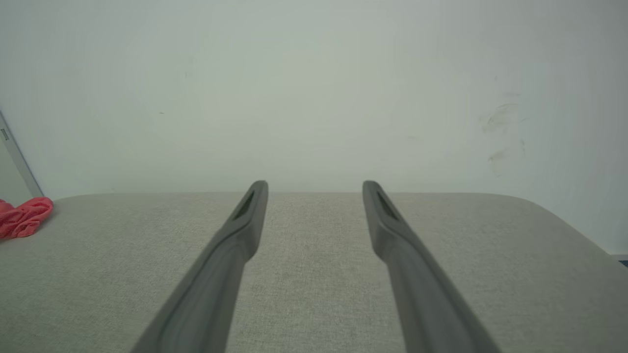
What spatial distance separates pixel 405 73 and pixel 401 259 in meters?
0.555

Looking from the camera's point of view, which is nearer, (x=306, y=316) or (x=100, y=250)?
(x=306, y=316)

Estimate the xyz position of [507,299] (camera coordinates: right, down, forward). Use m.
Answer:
(0.205, 0.131, 0.240)

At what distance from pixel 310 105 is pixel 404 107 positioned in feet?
0.733

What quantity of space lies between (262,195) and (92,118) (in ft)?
2.847

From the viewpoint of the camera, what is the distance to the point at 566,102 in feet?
1.650

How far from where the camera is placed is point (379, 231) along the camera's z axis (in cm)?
8.2

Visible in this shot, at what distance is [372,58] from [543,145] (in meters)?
0.458

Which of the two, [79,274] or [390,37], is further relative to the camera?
[390,37]

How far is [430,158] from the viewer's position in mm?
596

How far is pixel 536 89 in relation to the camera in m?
0.504

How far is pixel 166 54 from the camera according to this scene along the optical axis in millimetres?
583

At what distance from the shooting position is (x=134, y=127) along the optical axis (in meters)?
0.674

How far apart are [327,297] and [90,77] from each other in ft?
2.737

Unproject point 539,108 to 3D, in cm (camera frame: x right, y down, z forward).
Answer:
(51.5, -15.0, 51.7)

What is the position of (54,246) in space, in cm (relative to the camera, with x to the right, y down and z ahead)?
(-41.2, 11.6, 36.1)

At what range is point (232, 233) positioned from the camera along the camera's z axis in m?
0.080

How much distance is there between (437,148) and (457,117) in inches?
3.31

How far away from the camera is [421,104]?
1.807 ft

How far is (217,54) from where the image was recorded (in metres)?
0.568

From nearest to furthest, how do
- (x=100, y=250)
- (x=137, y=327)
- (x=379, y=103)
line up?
(x=137, y=327) → (x=100, y=250) → (x=379, y=103)

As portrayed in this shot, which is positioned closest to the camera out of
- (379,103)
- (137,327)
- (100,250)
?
(137,327)

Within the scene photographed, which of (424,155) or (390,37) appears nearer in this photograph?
(390,37)
